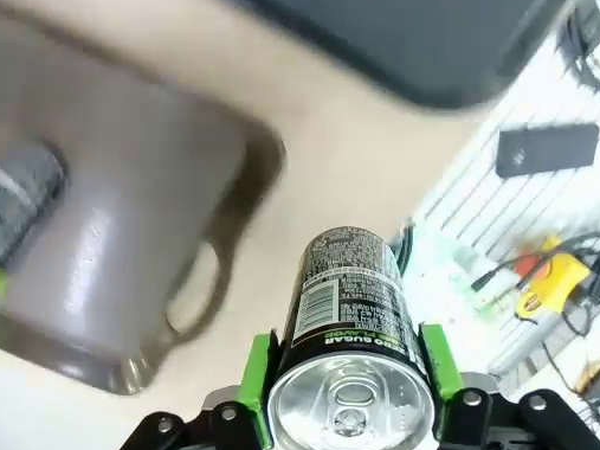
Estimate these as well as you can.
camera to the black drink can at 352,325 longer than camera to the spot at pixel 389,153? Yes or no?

No.

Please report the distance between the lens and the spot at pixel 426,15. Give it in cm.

22.9 centimetres.

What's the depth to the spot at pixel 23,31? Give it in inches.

7.9 inches.

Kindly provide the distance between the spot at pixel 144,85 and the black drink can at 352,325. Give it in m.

0.189 metres.

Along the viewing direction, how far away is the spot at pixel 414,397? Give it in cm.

11.3 centimetres.

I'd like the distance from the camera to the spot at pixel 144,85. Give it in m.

0.233 metres.

